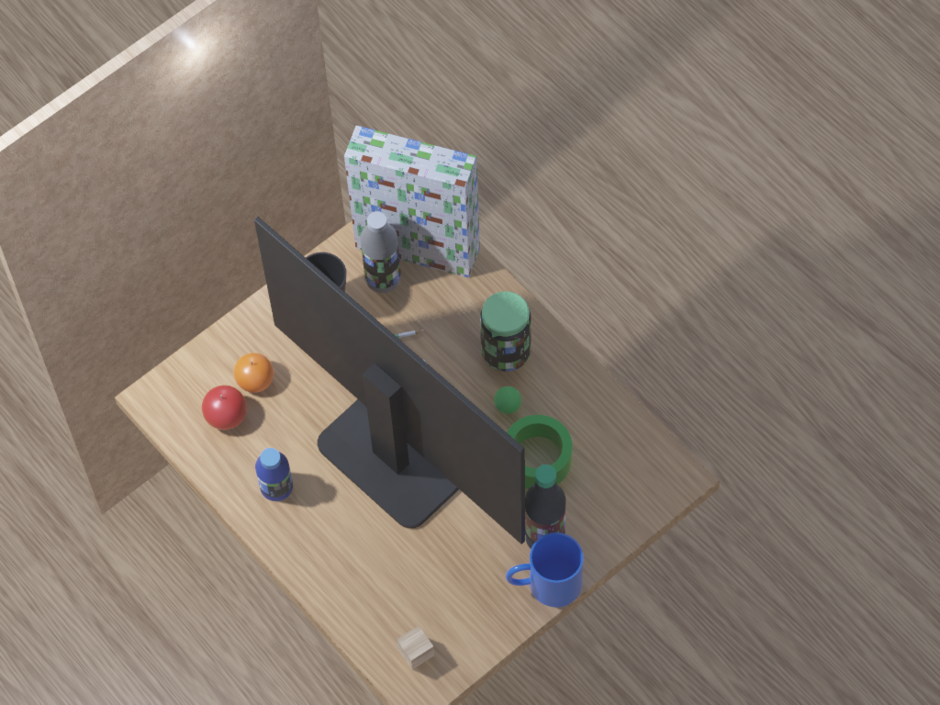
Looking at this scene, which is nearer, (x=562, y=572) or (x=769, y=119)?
(x=562, y=572)

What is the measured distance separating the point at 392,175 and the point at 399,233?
0.175m

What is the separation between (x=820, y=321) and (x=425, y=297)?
120.2 cm

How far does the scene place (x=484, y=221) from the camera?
5119 mm

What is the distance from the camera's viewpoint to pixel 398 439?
12.529ft

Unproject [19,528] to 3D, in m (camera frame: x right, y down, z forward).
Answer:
(-0.853, 0.333, 4.838)

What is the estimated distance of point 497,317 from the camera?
3900 millimetres

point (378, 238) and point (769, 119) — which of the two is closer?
point (378, 238)

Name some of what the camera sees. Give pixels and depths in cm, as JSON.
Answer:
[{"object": "ball", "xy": [508, 399], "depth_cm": 393.7}, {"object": "jar", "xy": [506, 331], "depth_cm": 388.9}]

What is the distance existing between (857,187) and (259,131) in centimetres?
145.3

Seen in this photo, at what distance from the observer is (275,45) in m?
4.062

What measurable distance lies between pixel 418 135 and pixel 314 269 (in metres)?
1.625

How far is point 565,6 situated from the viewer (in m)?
5.350

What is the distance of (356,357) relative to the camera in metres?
3.755

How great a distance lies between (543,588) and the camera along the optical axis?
377.1 cm

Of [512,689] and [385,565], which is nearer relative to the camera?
[385,565]

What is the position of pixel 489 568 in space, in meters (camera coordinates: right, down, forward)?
(0.030, 0.326, 3.855)

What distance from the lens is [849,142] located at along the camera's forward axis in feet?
17.011
